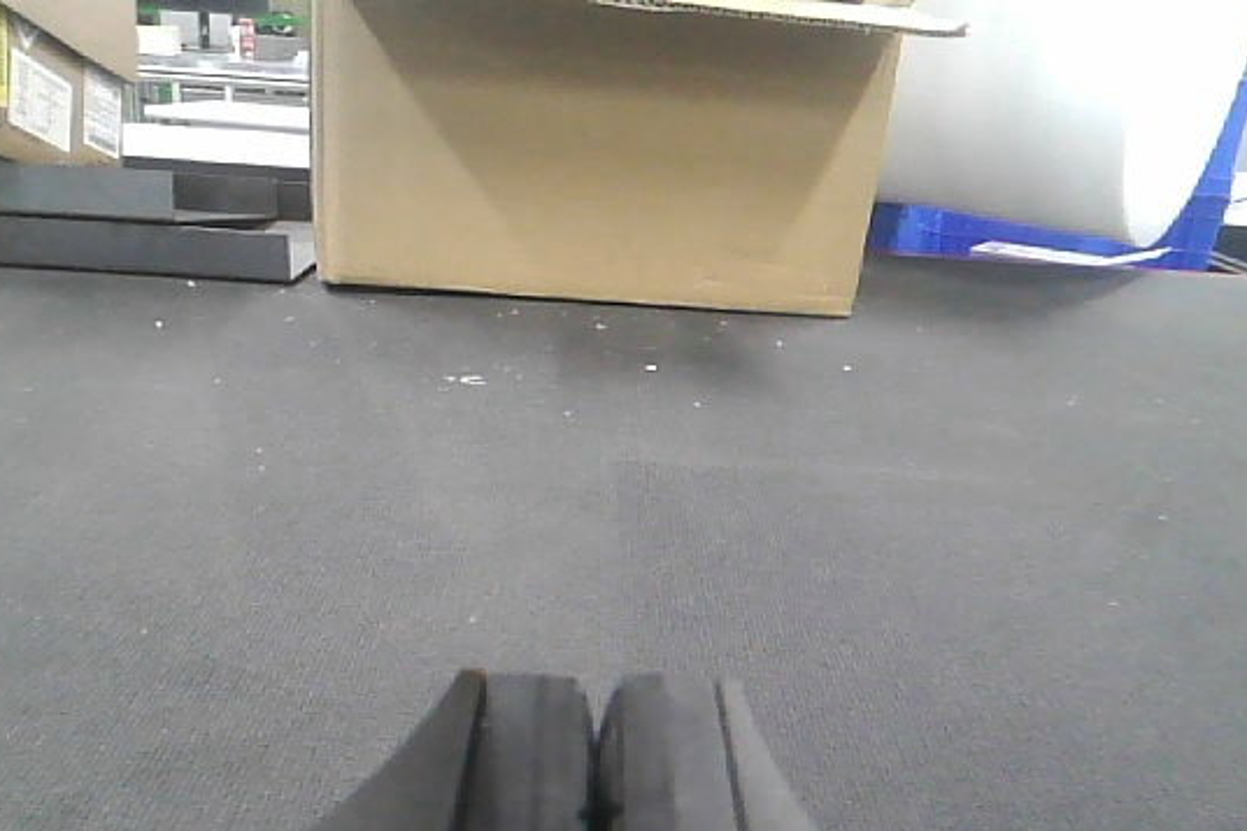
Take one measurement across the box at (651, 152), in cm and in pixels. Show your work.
Physical size ≈ 43.3 cm
Edges: (314, 142), (880, 159)
Size in the image = √((880 − 314)² + (159 − 142)²) = 566 px
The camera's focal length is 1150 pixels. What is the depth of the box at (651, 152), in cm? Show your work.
Depth = focal length × physical size ÷ size in the image = 1150 × 43.3 ÷ 566 = 88.0 cm
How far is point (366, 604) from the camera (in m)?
0.44
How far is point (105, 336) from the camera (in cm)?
75.0
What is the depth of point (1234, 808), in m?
0.36
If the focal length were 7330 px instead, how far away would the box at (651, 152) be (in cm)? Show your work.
Depth = focal length × physical size ÷ size in the image = 7330 × 43.3 ÷ 566 = 560.8 cm
